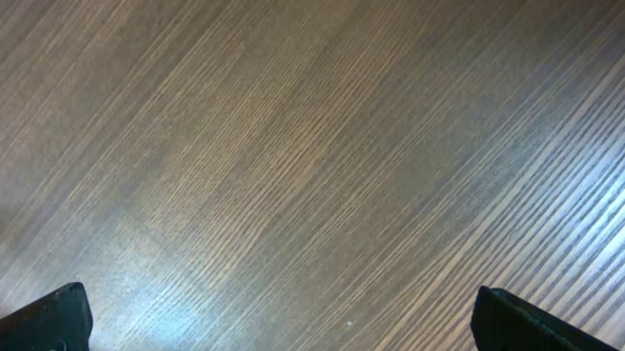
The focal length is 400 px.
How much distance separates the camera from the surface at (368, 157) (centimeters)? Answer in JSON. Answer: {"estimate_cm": 30.3}
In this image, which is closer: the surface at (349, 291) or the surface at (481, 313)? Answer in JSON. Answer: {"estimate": "surface at (481, 313)"}
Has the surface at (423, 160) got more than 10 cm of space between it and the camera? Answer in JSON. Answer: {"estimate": true}
